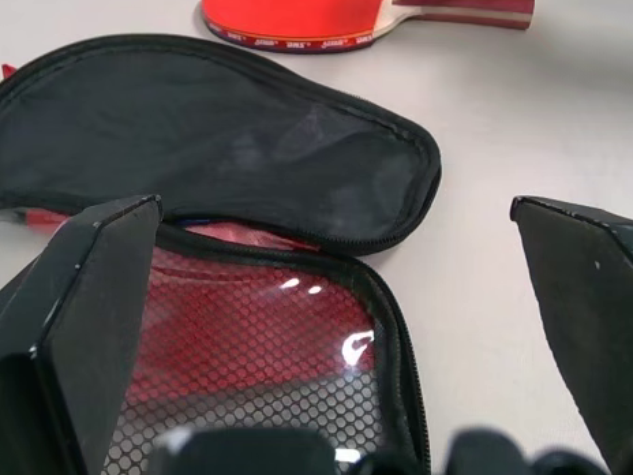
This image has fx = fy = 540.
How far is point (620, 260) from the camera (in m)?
0.07
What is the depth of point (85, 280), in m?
0.07
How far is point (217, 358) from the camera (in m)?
0.20
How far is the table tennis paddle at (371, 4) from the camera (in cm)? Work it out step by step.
Actual span ≈ 24.5 cm
Opposite edges: (202, 4), (534, 4)
Span in pixels = 534 − 202 = 332 px
Depth = focal length × actual span / span in pixels = 540 × 24.5 / 332 = 39.8 cm
